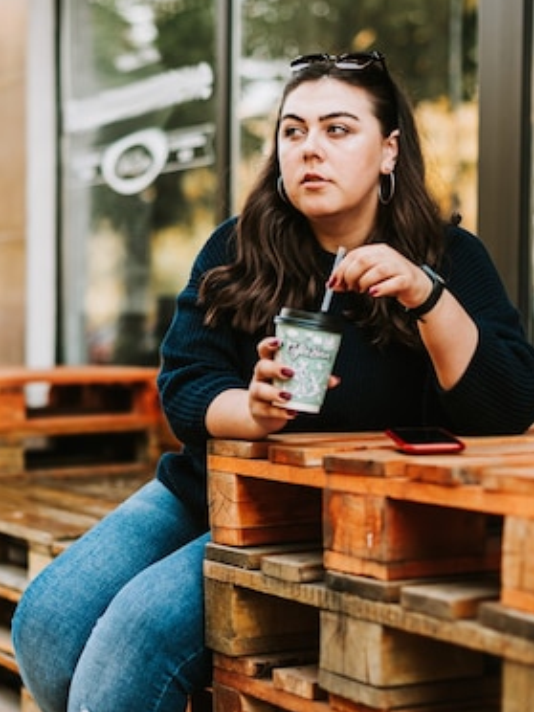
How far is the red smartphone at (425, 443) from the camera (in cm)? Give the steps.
Edges: (391, 442), (463, 442)
Real size across the view ≈ 12.7 cm
Size in the image = 463 - 391 = 72 px
Focal length ≈ 1500 px
Depth = focal length × real size / size in the image = 1500 × 12.7 / 72 = 264.6 cm
